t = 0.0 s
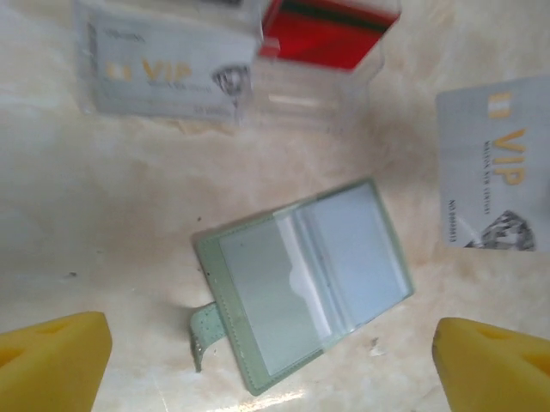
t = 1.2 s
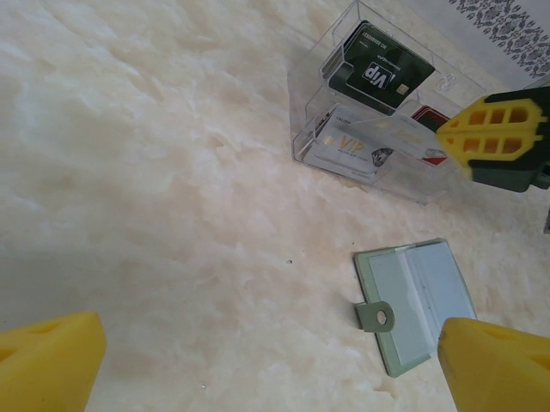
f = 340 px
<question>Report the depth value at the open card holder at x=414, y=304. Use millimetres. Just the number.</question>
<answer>315</answer>
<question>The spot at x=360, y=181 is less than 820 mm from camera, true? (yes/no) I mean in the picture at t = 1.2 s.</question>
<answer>yes</answer>
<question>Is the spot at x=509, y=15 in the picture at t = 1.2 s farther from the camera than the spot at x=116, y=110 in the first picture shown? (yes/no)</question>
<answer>yes</answer>
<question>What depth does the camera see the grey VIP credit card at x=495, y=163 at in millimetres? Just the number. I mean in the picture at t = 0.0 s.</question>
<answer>167</answer>
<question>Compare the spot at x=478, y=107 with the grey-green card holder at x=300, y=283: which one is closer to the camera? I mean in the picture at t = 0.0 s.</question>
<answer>spot at x=478, y=107</answer>
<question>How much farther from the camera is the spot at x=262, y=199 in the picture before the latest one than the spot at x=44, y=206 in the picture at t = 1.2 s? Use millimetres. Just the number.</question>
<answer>54</answer>
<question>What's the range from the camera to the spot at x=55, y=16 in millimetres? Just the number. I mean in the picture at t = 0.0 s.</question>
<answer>202</answer>
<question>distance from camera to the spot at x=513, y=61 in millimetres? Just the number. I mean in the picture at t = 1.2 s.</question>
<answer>761</answer>
